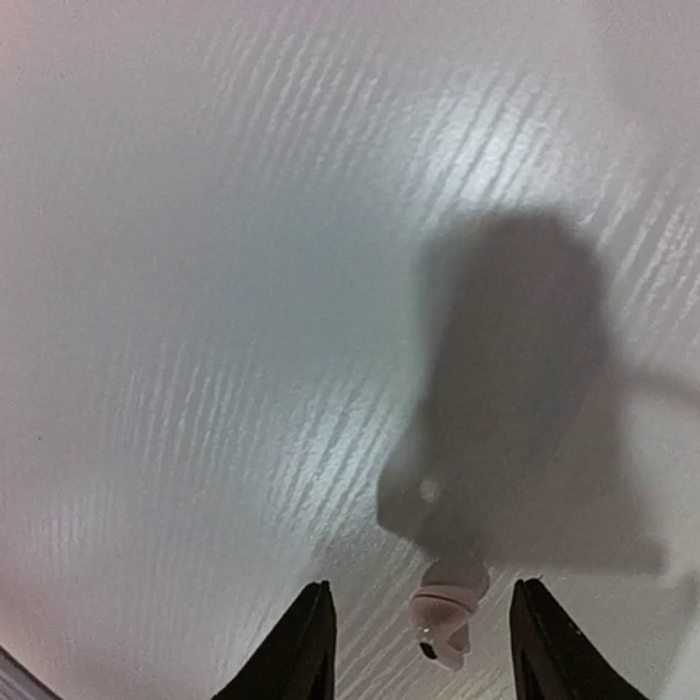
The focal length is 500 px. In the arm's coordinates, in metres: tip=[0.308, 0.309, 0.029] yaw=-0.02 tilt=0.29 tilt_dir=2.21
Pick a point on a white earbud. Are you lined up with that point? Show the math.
White earbud: pixel (449, 610)
Spot straight below the gripper: (436, 550)
Error right in the image ≈ 0.005 m
Error up in the image ≈ -0.010 m
Image right, in the arm's axes = (cos(yaw), sin(yaw)) = (cos(-0.02), sin(-0.02)) = (1.000, -0.020)
Image up, in the arm's axes = (-sin(yaw), cos(yaw)) = (0.020, 1.000)
Move = error right * image right + error up * image up = 0.005 * (1.000, -0.020) + (-0.010) * (0.020, 1.000) = (0.005, -0.010) m
Target = tip + move = (0.308, 0.309) + (0.005, -0.010) = (0.313, 0.299) m
Length of the move = sqrt(0.005^2 + (-0.010)^2) = 0.011 m
Lined up (within 0.02 m)? 0.011 < 0.02, so yes
